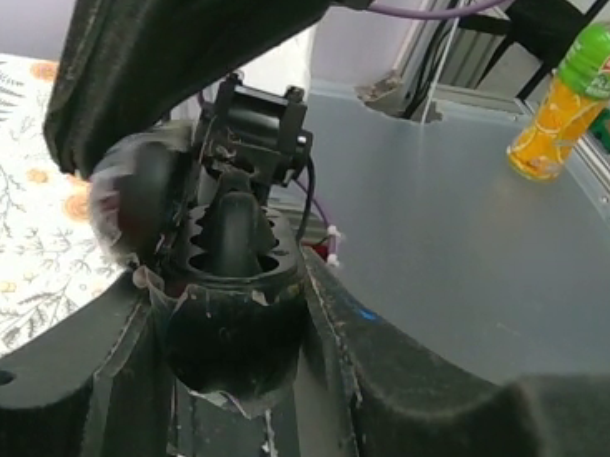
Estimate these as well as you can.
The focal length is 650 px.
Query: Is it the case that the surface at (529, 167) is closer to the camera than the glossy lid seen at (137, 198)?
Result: No
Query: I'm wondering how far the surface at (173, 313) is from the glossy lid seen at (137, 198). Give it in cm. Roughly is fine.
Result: 2
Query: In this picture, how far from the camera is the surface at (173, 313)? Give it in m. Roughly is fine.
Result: 0.10
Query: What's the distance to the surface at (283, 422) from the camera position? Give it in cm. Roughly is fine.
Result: 46
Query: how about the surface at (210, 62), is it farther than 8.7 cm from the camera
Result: Yes
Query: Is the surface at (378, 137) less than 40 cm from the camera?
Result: No
